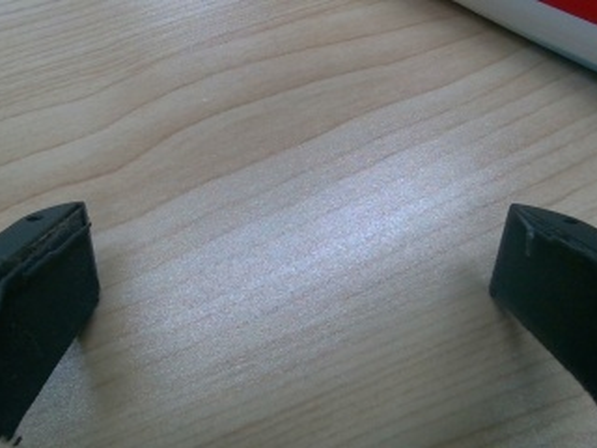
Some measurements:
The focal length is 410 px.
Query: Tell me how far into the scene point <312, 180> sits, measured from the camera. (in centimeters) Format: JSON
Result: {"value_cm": 11.2}
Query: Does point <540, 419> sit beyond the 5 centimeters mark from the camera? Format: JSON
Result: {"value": true}
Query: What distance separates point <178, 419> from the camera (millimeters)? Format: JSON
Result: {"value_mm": 87}
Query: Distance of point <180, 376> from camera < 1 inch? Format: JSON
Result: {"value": false}
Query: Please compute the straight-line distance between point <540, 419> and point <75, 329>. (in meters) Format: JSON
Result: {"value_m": 0.102}
